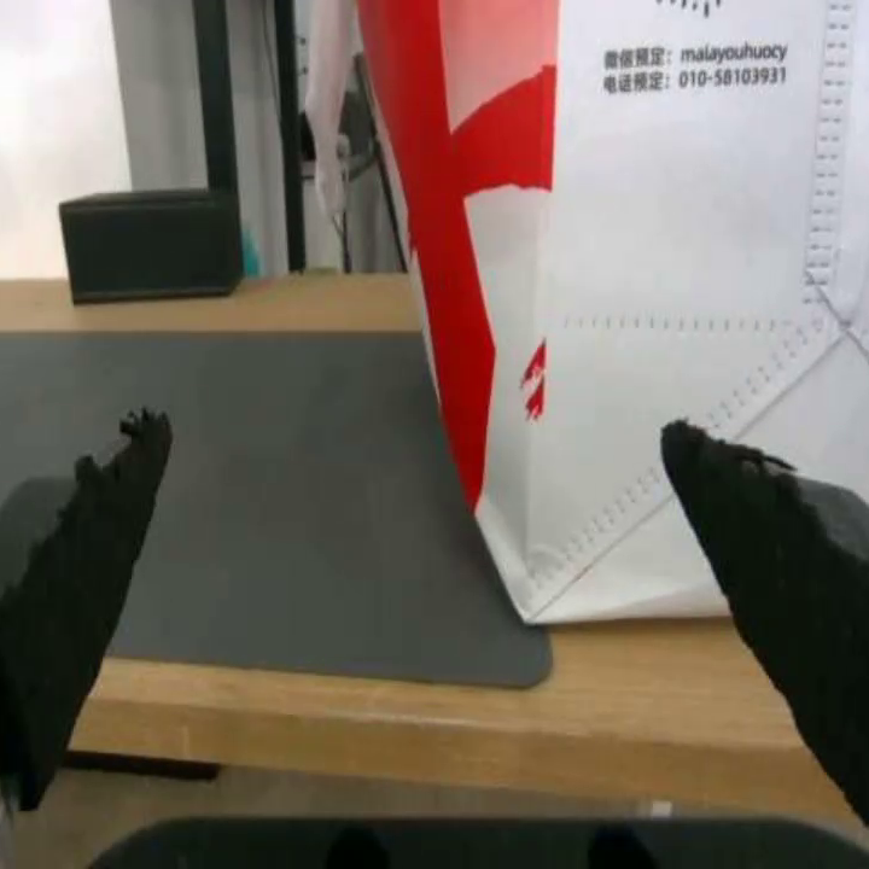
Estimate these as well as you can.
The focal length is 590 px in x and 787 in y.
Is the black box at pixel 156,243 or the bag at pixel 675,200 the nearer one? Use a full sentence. In this photo, of the black box at pixel 156,243 and the bag at pixel 675,200, the one closer to the camera is the bag.
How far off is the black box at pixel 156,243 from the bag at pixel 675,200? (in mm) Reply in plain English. Straight-line distance, the bag at pixel 675,200 to the black box at pixel 156,243: 660mm.
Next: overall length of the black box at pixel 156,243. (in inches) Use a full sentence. Taking its longest dimension, the black box at pixel 156,243 measures about 8.8in.
